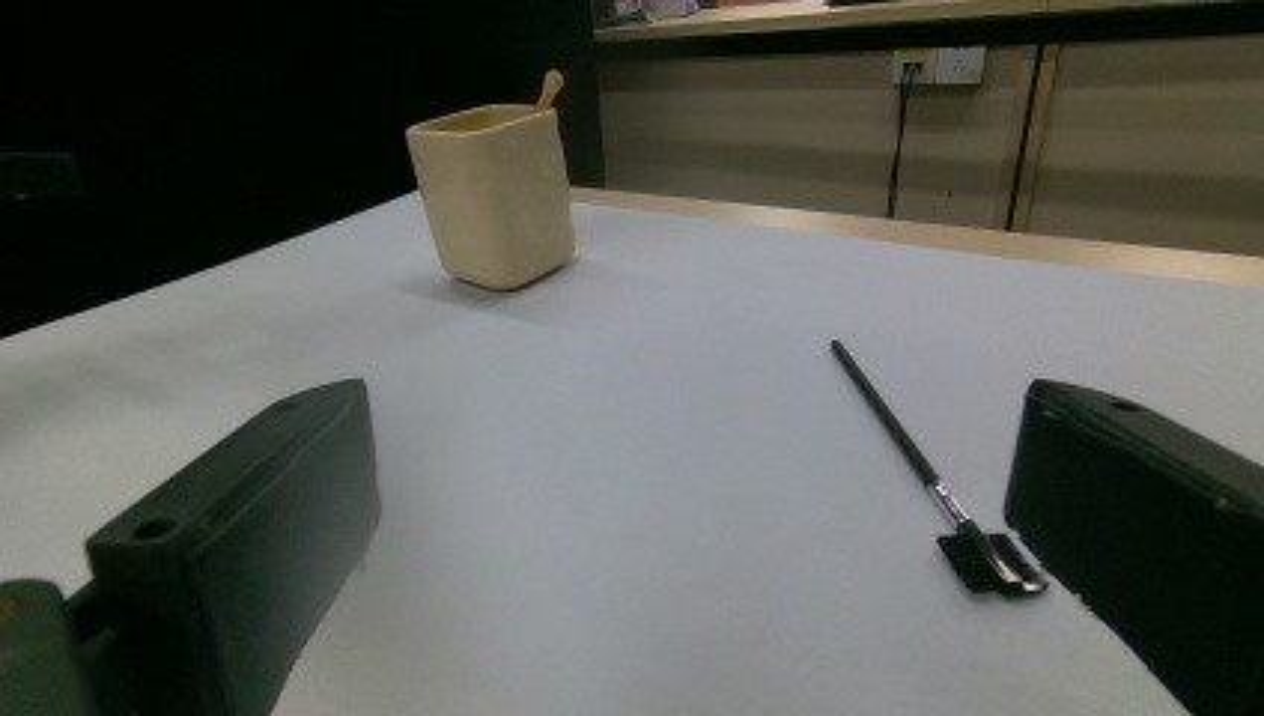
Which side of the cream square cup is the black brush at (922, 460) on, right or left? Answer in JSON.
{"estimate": "right"}
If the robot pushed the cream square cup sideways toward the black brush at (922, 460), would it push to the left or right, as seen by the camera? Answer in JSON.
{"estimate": "right"}
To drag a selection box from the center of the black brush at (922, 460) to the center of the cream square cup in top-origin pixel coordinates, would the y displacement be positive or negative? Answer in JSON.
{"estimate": "negative"}
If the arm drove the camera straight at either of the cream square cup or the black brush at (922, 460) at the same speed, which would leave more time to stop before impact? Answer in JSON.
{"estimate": "the cream square cup"}
